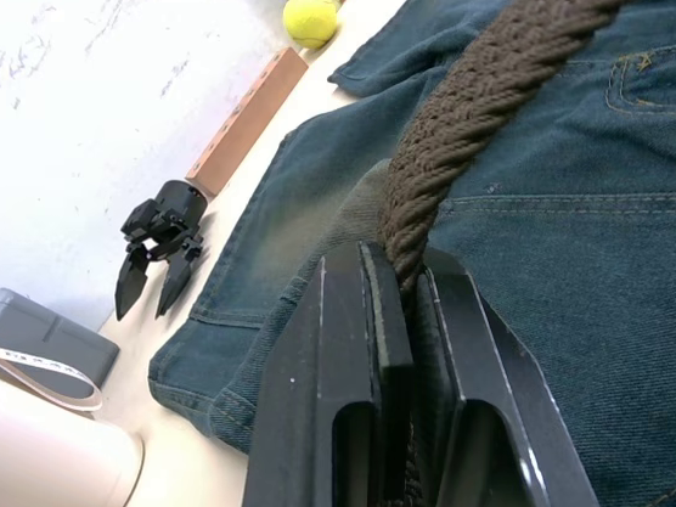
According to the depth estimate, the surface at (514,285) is 19.5 cm from the camera.
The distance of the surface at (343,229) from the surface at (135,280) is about 28.5 cm.
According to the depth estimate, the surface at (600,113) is 21.4 cm from the camera.
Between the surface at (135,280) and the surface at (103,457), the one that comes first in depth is the surface at (103,457).
